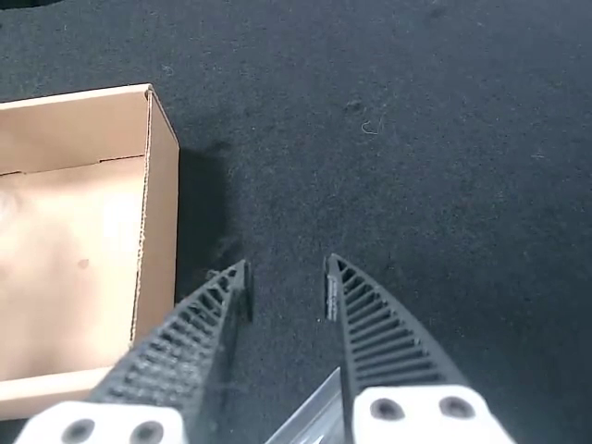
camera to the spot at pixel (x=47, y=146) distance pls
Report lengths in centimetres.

24.7 centimeters

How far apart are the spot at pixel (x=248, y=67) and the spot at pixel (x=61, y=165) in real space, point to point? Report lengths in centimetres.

13.8 centimeters

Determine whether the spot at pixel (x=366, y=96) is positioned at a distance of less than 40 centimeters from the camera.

Yes

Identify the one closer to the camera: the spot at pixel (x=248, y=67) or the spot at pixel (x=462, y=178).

The spot at pixel (x=462, y=178)

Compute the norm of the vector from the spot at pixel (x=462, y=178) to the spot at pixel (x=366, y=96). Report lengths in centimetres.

8.1 centimeters

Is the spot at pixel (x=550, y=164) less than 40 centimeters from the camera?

Yes

